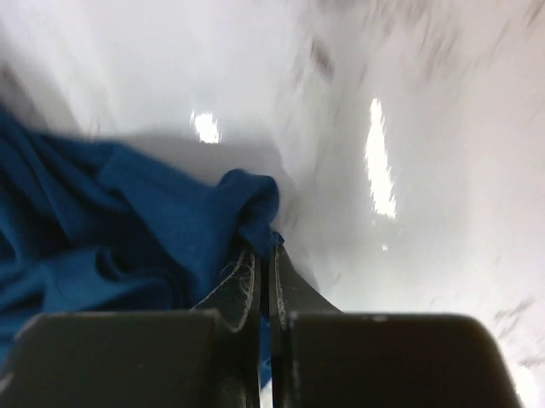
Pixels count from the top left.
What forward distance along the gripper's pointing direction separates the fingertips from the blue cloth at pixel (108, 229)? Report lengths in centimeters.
About 0.9 centimetres.
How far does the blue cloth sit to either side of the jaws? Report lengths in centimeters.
Left: 7.2 centimetres.
